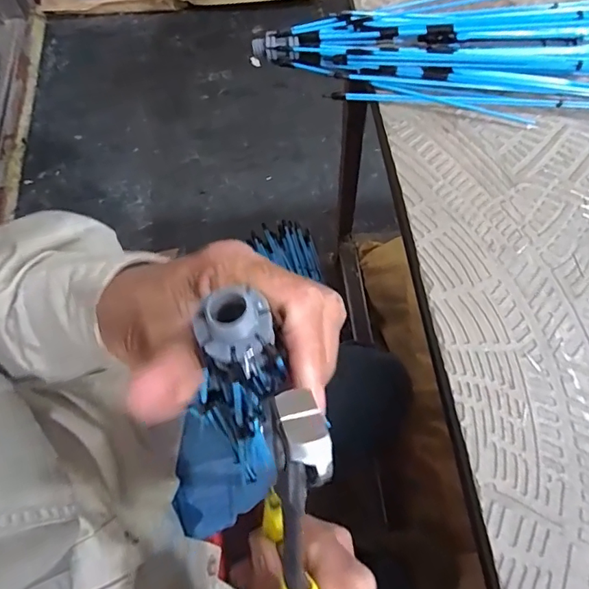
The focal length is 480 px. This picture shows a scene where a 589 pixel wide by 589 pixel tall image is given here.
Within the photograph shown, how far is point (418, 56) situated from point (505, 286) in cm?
19.1

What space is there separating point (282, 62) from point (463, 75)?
0.480 feet

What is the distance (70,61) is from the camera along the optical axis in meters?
1.347

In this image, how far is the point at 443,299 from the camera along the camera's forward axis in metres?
0.323

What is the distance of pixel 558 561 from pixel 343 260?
0.774 meters

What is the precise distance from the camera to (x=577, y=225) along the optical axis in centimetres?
33.6

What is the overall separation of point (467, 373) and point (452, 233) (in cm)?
9.8

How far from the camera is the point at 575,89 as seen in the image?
35.8 centimetres

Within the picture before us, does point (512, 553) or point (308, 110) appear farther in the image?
point (308, 110)

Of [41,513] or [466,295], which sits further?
[466,295]

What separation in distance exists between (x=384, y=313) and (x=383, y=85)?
631 millimetres

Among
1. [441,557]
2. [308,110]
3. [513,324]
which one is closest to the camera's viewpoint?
[513,324]

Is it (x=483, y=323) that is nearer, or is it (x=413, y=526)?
(x=483, y=323)

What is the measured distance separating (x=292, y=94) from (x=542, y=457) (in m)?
1.187

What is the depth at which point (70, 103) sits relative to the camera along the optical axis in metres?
1.321

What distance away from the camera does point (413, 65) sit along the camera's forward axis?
357 mm

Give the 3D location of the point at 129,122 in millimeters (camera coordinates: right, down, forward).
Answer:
(-440, -468, 1289)

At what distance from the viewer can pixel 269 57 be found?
36.9 cm

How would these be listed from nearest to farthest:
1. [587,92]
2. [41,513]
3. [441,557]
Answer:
[41,513]
[587,92]
[441,557]

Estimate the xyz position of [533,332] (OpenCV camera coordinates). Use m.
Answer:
(0.160, 0.024, 0.313)

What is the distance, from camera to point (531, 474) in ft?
0.944

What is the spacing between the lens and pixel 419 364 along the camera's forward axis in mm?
841

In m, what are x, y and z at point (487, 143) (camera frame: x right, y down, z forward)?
(0.154, -0.121, 0.361)
